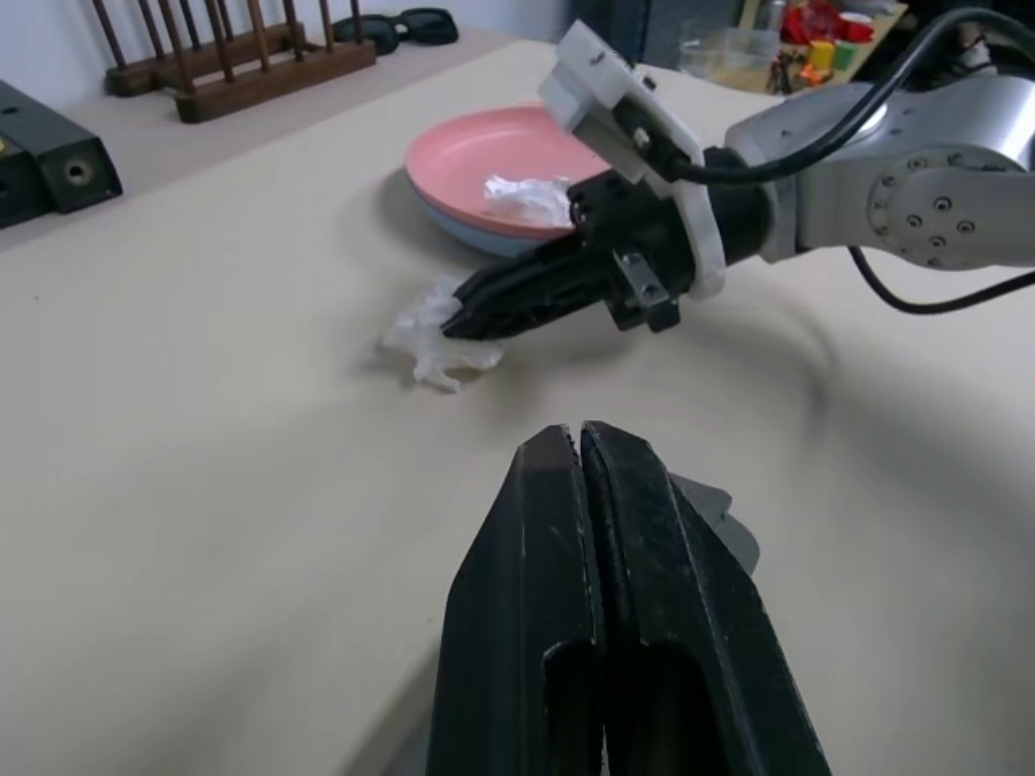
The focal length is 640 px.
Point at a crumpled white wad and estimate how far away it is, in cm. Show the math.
Position in the image: (434, 338)
Edge pixels: (411, 304), (468, 369)
Apparent span = √((468 − 411)² + (369 − 304)²) = 86 px
Physical span ≈ 3.9 cm
Distance = focal length × physical span ÷ apparent span = 640 × 3.9 ÷ 86 = 29.0 cm
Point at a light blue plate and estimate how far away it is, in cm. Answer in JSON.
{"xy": [468, 233], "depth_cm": 35.6}
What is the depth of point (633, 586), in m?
0.062
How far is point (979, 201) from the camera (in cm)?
22.2
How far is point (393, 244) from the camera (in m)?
0.380
